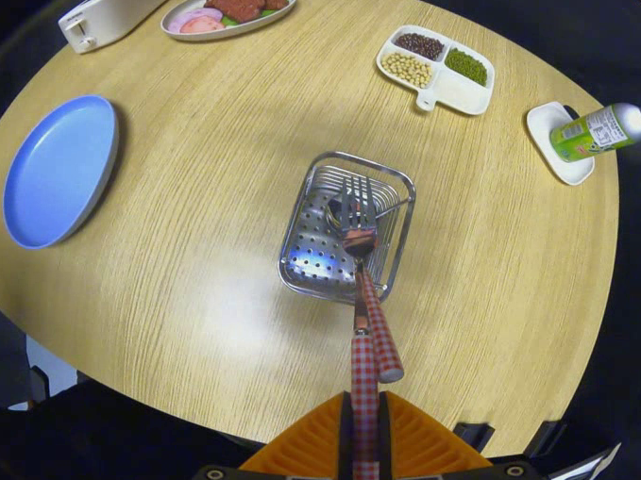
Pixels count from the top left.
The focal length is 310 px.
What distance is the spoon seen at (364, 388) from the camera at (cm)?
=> 12.7 centimetres
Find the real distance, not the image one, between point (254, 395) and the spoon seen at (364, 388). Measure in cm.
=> 18.7 centimetres
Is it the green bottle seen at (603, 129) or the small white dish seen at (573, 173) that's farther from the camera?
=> the small white dish
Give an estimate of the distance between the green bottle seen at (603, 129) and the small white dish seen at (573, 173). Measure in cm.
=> 10.9 centimetres
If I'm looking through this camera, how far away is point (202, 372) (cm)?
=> 26.2 centimetres
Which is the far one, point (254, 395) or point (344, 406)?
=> point (254, 395)
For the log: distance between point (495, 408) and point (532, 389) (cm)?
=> 6.5 centimetres
